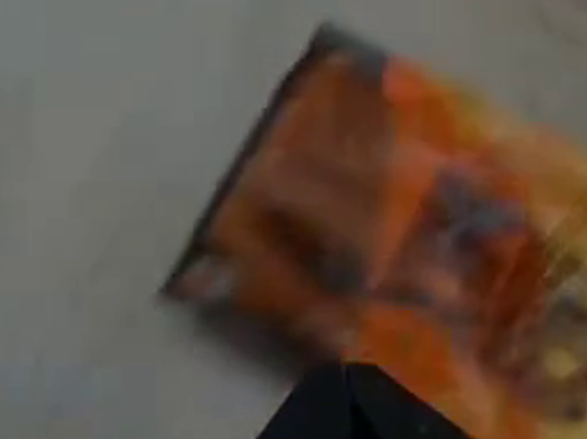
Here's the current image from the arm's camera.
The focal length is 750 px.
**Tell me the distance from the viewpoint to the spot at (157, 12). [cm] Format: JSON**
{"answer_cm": 18.8}

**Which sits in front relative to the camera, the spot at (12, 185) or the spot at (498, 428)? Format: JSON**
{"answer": "spot at (498, 428)"}

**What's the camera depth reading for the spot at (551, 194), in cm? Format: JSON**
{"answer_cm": 16.1}

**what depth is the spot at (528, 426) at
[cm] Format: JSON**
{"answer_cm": 14.7}

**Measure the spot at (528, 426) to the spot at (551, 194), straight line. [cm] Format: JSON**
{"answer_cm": 4.9}

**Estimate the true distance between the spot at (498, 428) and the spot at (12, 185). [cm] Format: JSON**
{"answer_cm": 11.9}

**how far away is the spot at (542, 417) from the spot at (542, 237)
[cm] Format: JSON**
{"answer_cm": 3.7}

